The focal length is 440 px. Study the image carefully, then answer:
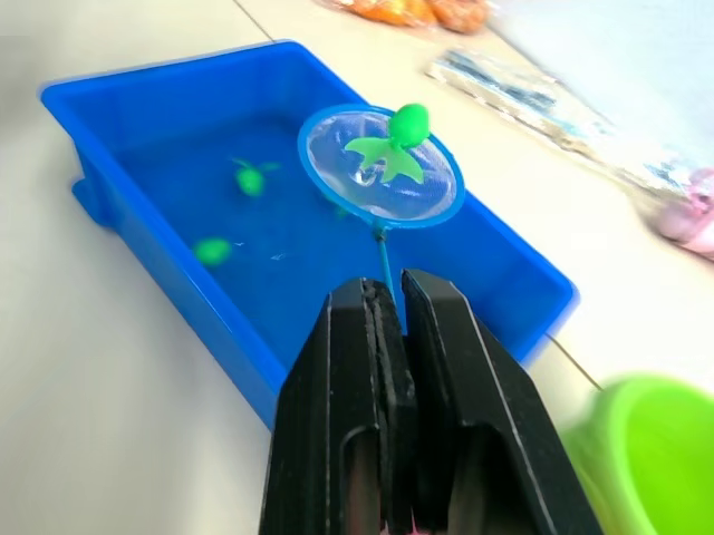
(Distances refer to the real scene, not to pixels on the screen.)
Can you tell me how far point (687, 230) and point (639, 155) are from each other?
5.80 inches

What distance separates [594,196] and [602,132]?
0.449 ft

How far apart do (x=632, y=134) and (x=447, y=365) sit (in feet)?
2.24

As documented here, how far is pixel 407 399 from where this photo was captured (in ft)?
0.20

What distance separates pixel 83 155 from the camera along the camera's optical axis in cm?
23.7

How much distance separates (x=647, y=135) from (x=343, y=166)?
602 mm

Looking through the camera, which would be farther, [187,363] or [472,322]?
[187,363]

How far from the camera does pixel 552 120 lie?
564 millimetres

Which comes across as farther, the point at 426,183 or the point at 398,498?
the point at 426,183

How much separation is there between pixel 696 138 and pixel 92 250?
27.08 inches

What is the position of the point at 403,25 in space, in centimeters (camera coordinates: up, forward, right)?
(33.0, 59.7, 6.4)

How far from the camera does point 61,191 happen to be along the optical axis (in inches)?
10.97

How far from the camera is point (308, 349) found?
2.66 inches

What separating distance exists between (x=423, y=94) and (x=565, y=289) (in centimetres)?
33.6

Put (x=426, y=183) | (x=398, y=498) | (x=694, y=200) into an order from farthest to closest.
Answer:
1. (x=694, y=200)
2. (x=426, y=183)
3. (x=398, y=498)

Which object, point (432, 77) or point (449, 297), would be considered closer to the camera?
point (449, 297)

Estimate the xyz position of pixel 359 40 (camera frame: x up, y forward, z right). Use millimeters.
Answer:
(280, 544, 4)

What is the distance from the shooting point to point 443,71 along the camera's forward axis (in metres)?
0.54

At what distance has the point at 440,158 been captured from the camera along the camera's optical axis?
196 mm

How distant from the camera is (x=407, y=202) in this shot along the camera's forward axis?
179 mm

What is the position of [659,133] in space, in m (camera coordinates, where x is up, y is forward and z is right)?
(0.178, 0.583, 0.409)

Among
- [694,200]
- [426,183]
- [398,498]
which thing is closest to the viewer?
[398,498]

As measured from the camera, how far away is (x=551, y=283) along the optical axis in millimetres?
267
